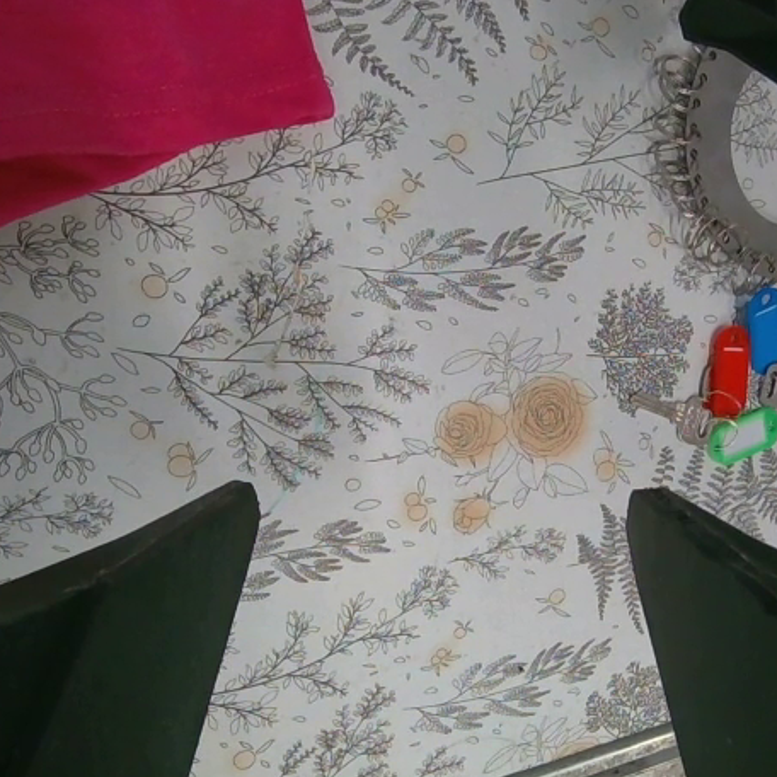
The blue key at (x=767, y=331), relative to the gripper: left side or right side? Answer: right
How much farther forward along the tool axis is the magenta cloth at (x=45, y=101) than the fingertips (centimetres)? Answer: about 12.3 centimetres
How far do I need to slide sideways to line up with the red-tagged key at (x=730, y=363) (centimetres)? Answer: 14.3 centimetres right
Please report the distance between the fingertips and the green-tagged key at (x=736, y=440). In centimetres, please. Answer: about 24.8 centimetres
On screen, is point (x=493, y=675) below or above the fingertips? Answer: below
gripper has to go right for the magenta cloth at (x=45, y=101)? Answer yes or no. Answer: no
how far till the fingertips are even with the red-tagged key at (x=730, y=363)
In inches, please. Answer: about 6.0 inches
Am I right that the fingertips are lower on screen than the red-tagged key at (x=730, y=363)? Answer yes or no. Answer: yes
